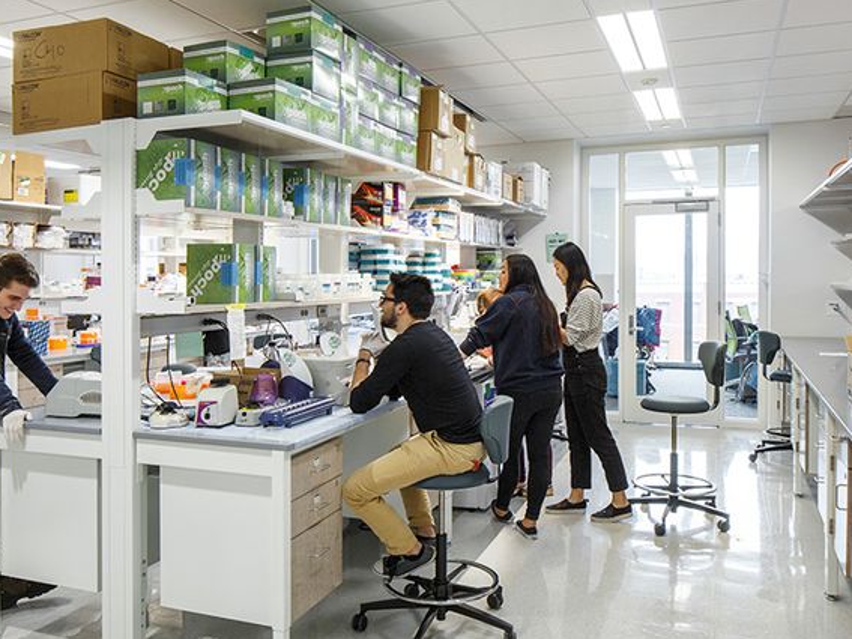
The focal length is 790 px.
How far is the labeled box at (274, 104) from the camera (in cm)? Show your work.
Edges: (229, 86), (310, 111)
Physical size ≈ 33.9 cm
Apparent size = √((310 − 229)² + (111 − 86)²) = 85 px
Distance = focal length × physical size ÷ apparent size = 790 × 33.9 ÷ 85 = 315.1 cm
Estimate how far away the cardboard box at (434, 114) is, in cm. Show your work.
Edges: (436, 86), (436, 134)
Physical size ≈ 29.4 cm
Apparent size = 134 − 86 = 48 px
Distance = focal length × physical size ÷ apparent size = 790 × 29.4 ÷ 48 = 483.9 cm
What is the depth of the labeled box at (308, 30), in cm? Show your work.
Edges: (264, 27), (343, 35)
Physical size ≈ 36.3 cm
Apparent size = √((343 − 264)² + (35 − 27)²) = 79 px
Distance = focal length × physical size ÷ apparent size = 790 × 36.3 ÷ 79 = 363.0 cm
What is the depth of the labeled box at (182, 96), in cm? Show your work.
Edges: (136, 97), (227, 89)
Physical size ≈ 34.6 cm
Apparent size = √((227 − 136)² + (97 − 89)²) = 91 px
Distance = focal length × physical size ÷ apparent size = 790 × 34.6 ÷ 91 = 300.4 cm
